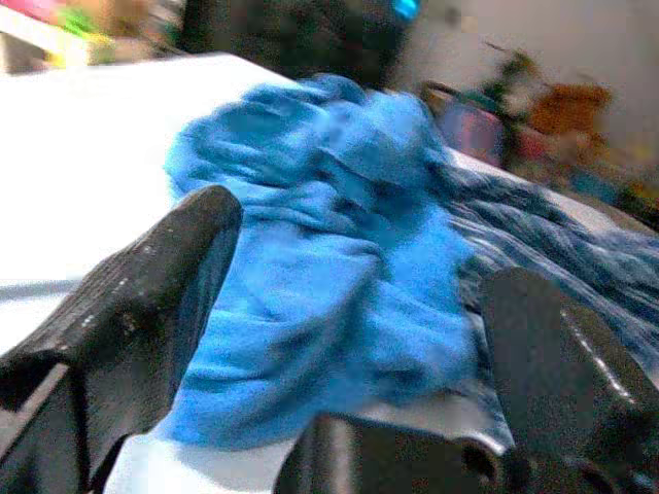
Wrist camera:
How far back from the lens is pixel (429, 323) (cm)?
Approximately 20.5 cm.
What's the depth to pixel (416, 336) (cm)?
Approximately 19.4 cm.
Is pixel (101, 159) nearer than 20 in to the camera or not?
Yes.
